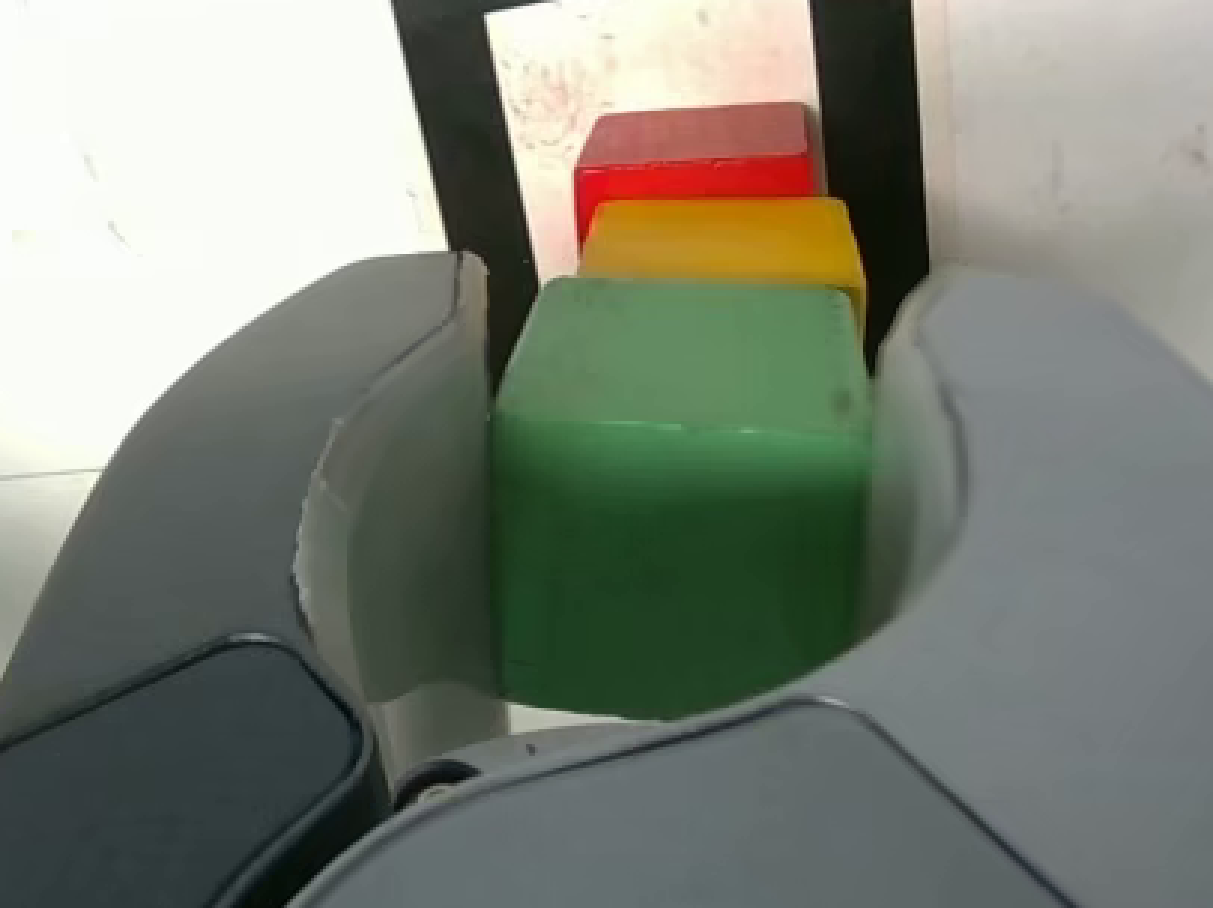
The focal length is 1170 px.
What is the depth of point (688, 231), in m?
0.178
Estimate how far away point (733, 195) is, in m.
0.195
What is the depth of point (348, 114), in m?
0.245
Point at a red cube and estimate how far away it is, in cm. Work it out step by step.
Location: (697, 159)
Endpoints: (574, 183), (810, 133)
Size in the image = sqrt((810 - 574)**2 + (183 - 133)**2) = 241 px
Real size ~ 4.2 cm
Depth = focal length * real size / size in the image = 1170 * 4.2 / 241 = 20.4 cm
